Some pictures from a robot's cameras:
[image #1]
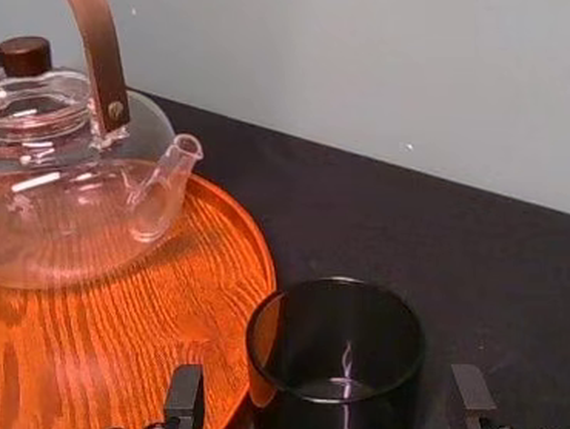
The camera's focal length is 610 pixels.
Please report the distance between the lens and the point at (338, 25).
17.3 in
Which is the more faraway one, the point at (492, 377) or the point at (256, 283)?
the point at (256, 283)
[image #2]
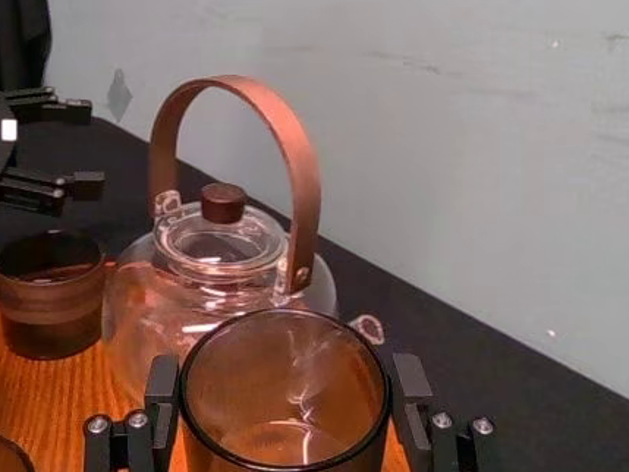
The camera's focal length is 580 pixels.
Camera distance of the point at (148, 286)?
12.5 in
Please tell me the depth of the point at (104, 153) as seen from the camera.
28.4 in
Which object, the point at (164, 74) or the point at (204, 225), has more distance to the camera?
the point at (164, 74)
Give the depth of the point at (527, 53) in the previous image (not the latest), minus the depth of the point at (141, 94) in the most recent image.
-16.3 in
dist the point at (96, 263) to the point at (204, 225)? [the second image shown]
3.3 in
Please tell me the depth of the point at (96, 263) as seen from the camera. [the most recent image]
14.3 in
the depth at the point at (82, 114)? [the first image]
12.4 in
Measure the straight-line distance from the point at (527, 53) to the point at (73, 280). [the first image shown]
11.6 in
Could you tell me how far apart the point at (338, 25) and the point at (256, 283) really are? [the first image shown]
8.3 in
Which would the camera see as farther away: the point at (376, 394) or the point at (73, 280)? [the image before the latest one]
the point at (73, 280)
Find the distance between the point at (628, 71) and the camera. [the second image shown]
14.1 in
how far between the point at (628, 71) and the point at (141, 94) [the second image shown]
24.0 in
